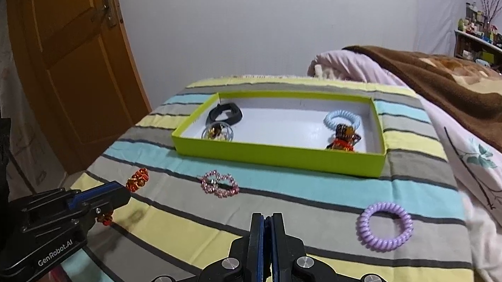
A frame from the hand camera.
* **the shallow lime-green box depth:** 31.6 centimeters.
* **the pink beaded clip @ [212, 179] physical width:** 2.5 centimeters.
